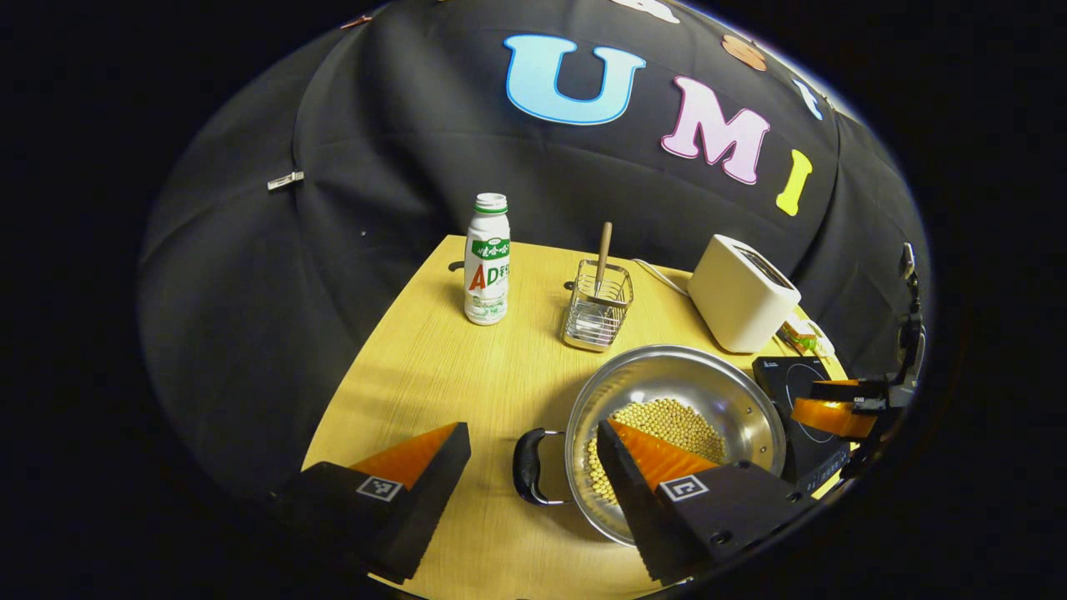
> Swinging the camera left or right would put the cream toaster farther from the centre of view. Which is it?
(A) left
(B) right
A
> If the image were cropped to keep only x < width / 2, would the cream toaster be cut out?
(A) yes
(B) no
A
